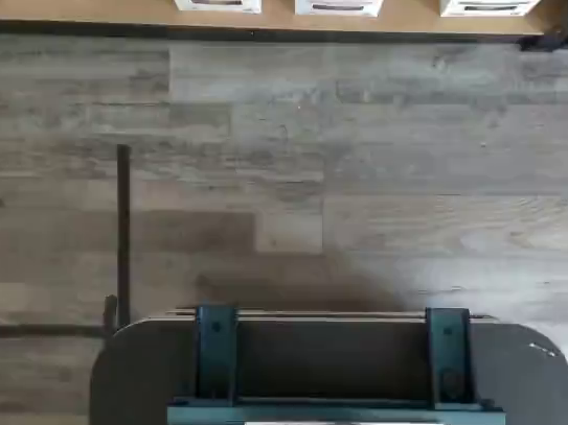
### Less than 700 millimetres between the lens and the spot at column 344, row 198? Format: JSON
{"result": false}

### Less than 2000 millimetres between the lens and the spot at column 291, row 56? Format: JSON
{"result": true}

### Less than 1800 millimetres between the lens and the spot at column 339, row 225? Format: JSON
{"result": true}

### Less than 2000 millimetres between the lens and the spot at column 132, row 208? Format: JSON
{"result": true}

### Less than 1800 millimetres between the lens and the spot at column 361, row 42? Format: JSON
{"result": true}

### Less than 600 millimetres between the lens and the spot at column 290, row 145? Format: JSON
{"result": false}

